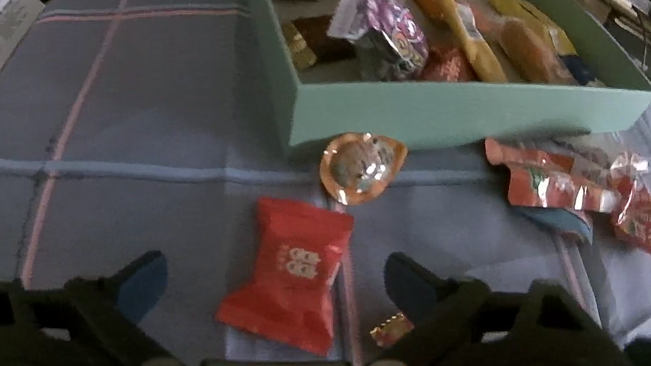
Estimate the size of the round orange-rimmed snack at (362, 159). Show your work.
Physical span ≈ 4.4 cm
Edge pixels: (335, 201), (378, 135)
Span in pixels = √((378 - 335)² + (201 - 135)²) = 79 px
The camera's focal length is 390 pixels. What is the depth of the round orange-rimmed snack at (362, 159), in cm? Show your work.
Depth = focal length · physical span / span in pixels = 390 · 4.4 / 79 = 21.7 cm
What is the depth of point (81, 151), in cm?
21.1
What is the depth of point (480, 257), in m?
0.189
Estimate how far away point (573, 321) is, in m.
0.064
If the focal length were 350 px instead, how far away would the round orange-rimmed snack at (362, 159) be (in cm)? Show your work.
Depth = focal length · physical span / span in pixels = 350 · 4.4 / 79 = 19.5 cm
